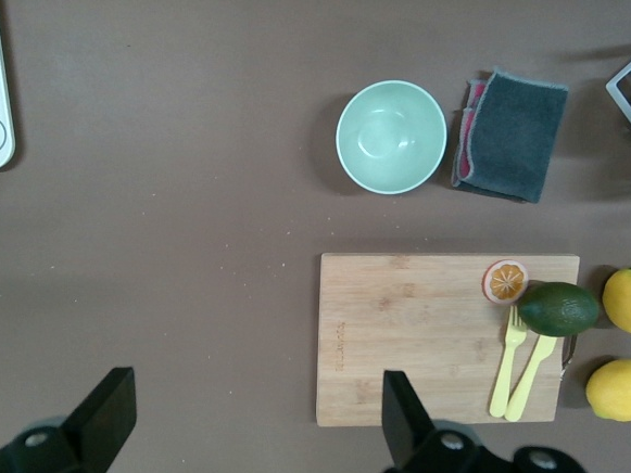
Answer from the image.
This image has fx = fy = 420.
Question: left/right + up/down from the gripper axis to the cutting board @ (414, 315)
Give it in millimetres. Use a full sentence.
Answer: In the end effector's frame, pointing the fingers straight at the cutting board @ (414, 315) calls for a shift of 171 mm to the right and 94 mm down.

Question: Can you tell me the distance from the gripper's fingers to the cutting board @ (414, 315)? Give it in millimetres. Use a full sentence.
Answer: The separation between the fingertips and the cutting board @ (414, 315) measures 407 mm.

